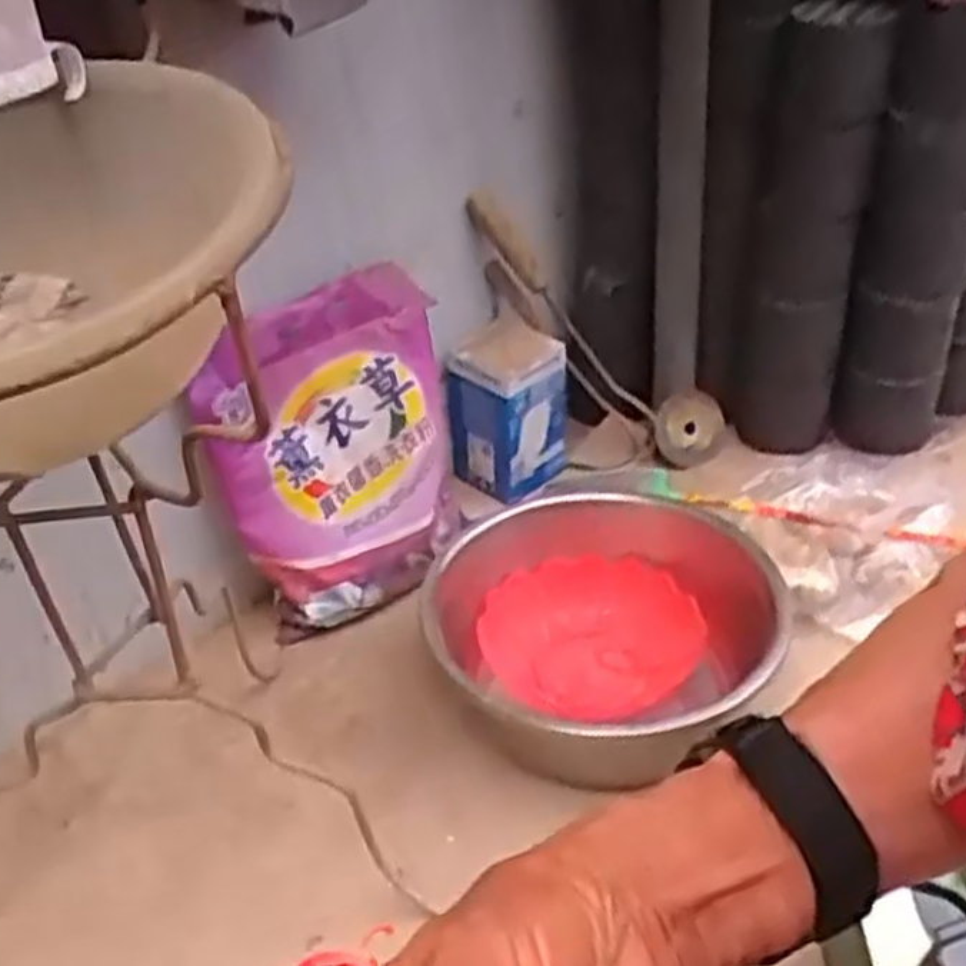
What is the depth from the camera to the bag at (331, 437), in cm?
110.6
